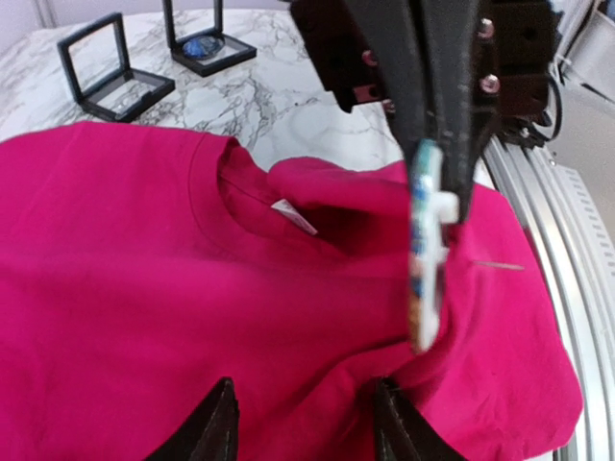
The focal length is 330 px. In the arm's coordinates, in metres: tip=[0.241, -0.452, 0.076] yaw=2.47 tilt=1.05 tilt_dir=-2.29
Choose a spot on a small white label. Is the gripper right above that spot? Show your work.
Small white label: at (282, 206)
Where the gripper would land: (298, 403)
Offset right in the image ≈ -0.010 m
Offset up in the image ≈ 0.104 m
Image right, in the arm's axes = (cos(yaw), sin(yaw)) = (cos(2.47), sin(2.47)) = (-0.783, 0.622)
Image up, in the arm's axes = (-sin(yaw), cos(yaw)) = (-0.622, -0.783)
Move = offset right × image right + offset up × image up = -0.010 × (-0.783, 0.622) + 0.104 × (-0.622, -0.783) = (-0.057, -0.088) m
Target = tip + move = (0.241, -0.452) + (-0.057, -0.088) = (0.184, -0.540) m
Length of the move = √((-0.057)² + (-0.088)²) = 0.105 m
Lined up (within 0.02 m)? 0.105 ≥ 0.02, so no
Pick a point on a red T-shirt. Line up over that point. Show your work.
Red T-shirt: at (97, 196)
Where the gripper would land: (298, 403)
Offset right in the image ≈ -0.135 m
Offset up in the image ≈ 0.112 m
Image right, in the arm's axes = (cos(yaw), sin(yaw)) = (cos(2.47), sin(2.47)) = (-0.783, 0.622)
Image up, in the arm's axes = (-sin(yaw), cos(yaw)) = (-0.622, -0.783)
Move = offset right × image right + offset up × image up = -0.135 × (-0.783, 0.622) + 0.112 × (-0.622, -0.783) = (0.036, -0.172) m
Target = tip + move = (0.241, -0.452) + (0.036, -0.172) = (0.277, -0.624) m
Length of the move = √(0.036² + (-0.172)²) = 0.176 m
Already lined up (within 0.02 m)? 0.176 ≥ 0.02, so no
